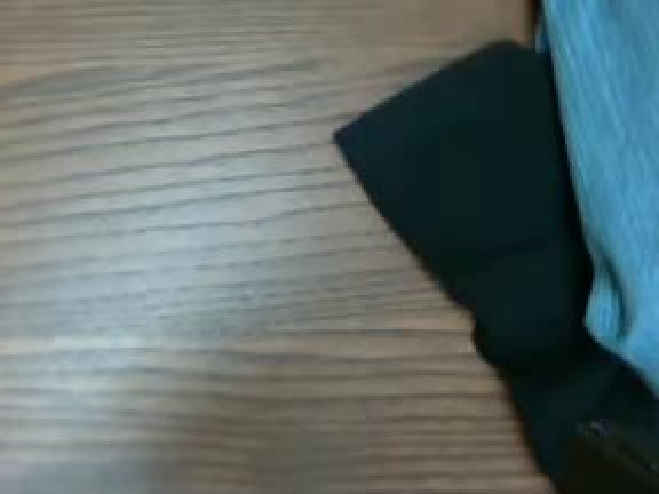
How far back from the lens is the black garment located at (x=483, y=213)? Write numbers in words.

Thirty-three centimetres

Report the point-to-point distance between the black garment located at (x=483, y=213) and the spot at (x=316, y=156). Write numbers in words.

Eight centimetres

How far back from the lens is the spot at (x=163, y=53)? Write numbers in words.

Thirty-three centimetres

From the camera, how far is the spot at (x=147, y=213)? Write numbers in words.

Thirty-two centimetres

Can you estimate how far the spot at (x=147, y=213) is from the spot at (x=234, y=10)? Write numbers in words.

Ten centimetres

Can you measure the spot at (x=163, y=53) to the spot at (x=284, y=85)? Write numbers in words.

Six centimetres

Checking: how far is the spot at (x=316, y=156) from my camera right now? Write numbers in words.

Thirty-three centimetres

